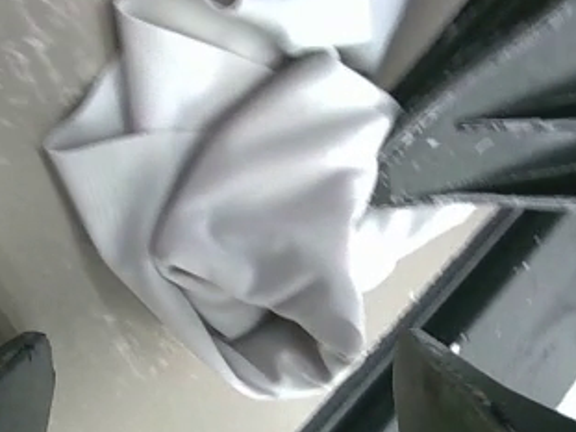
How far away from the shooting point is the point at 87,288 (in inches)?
6.09

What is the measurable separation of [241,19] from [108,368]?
84mm

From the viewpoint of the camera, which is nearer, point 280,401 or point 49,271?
point 49,271

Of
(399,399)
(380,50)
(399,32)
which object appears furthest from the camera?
(399,32)

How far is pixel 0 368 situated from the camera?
11.4 centimetres

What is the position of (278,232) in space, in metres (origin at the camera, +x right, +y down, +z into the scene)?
(-0.002, 0.004, 0.158)

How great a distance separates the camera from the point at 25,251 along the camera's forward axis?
0.462 feet

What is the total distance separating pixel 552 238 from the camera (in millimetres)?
327

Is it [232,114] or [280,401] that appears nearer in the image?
[232,114]

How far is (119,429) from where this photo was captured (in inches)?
6.80

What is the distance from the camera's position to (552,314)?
346mm

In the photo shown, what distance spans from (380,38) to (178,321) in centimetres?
8.6

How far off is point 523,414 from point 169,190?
87mm

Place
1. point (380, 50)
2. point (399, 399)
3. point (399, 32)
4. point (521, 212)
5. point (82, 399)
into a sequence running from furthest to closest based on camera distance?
point (521, 212) → point (399, 32) → point (380, 50) → point (82, 399) → point (399, 399)

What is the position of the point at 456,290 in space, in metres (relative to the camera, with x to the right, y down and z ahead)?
(0.067, 0.030, 0.299)

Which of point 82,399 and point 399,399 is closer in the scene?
point 399,399

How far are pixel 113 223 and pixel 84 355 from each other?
0.107ft

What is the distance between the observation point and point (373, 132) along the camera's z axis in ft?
0.57

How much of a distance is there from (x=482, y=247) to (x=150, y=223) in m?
0.18

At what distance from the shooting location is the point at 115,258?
0.15 metres

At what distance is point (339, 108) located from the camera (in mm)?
170

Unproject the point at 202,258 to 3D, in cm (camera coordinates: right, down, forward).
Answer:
(-1.8, 0.9, 15.4)
